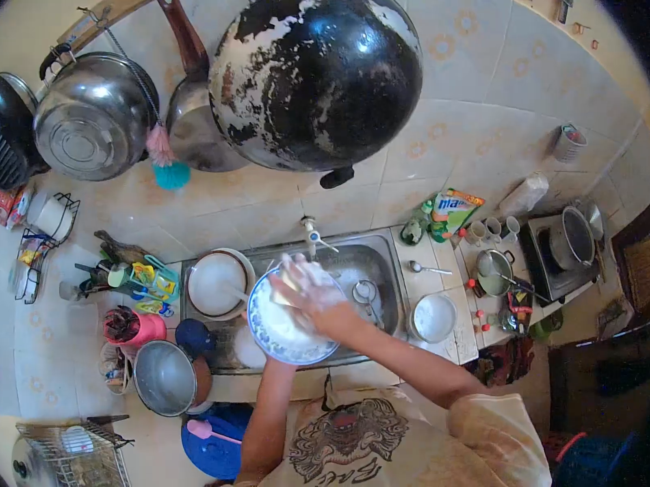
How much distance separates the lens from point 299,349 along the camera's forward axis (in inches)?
17.73

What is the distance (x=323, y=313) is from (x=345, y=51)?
1.294 feet

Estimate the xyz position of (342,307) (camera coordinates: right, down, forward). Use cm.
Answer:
(3.3, 11.4, 43.8)

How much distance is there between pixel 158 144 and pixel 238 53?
0.203 metres

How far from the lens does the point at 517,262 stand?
829 millimetres

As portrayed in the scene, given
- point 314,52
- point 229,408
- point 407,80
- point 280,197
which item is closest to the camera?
point 314,52

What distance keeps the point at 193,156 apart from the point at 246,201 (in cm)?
26.2

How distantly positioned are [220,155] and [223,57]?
0.156m

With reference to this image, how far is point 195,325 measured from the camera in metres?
0.597

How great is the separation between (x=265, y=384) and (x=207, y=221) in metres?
0.440

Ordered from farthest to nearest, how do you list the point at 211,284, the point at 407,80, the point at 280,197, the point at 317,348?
the point at 211,284
the point at 280,197
the point at 317,348
the point at 407,80

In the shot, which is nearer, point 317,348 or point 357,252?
point 317,348

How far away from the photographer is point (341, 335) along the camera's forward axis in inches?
16.46

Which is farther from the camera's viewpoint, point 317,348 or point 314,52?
point 317,348

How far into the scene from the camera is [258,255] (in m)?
0.805

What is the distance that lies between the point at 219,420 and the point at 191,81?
127.8 cm

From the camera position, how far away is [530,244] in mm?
838

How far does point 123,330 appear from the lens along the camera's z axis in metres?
0.566

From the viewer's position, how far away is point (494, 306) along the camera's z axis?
2.635ft

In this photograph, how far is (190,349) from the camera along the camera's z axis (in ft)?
1.861

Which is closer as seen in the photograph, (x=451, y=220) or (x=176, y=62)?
(x=176, y=62)

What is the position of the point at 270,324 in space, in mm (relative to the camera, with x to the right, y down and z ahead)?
(-105, 159, 464)

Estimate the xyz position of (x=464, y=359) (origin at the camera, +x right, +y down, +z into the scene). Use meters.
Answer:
(0.447, 0.358, 0.637)
